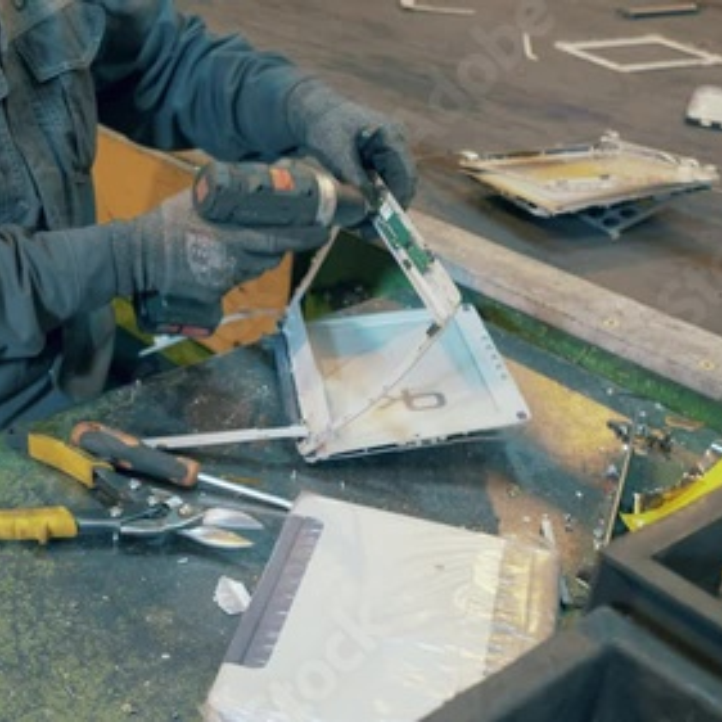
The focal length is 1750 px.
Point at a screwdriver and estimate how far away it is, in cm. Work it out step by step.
Location: (158, 461)
Opposite edges: (73, 432), (289, 507)
Span in the image = √((289 - 73)² + (507 - 432)²) = 229 px
True span ≈ 17.1 cm
Distance = focal length · true span / span in the image = 1750 · 17.1 / 229 = 130.7 cm
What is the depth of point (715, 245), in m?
1.632
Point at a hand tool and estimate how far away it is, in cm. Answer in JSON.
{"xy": [114, 497], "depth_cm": 128.0}
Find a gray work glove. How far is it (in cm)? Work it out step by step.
Location: (196, 253)
Opposite edges: (114, 258), (325, 240)
Span in the image = √((325 - 114)² + (258 - 240)²) = 212 px
True span ≈ 16.8 cm
Distance = focal length · true span / span in the image = 1750 · 16.8 / 212 = 138.7 cm
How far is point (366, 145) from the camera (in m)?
1.531
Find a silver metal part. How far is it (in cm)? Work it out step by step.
Location: (592, 181)
Opposite edges: (461, 168), (713, 183)
Span in the image = √((713 - 461)² + (183 - 168)²) = 252 px
True span ≈ 24.0 cm
Distance = focal length · true span / span in the image = 1750 · 24.0 / 252 = 166.7 cm
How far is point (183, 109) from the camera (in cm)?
170.8
